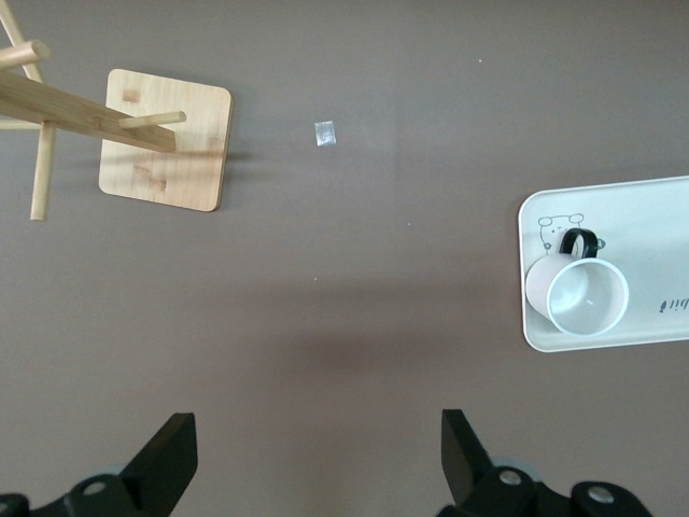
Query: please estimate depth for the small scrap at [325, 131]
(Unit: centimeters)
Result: The camera is 53.4 centimeters from the small scrap at [325, 131].
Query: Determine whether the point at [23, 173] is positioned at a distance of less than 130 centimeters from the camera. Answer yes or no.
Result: yes
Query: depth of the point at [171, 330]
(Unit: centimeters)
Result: Estimated at 57.8 centimeters.
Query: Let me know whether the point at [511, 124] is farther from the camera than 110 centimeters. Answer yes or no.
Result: no
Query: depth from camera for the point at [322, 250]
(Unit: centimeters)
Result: I'd say 55.6 centimeters.
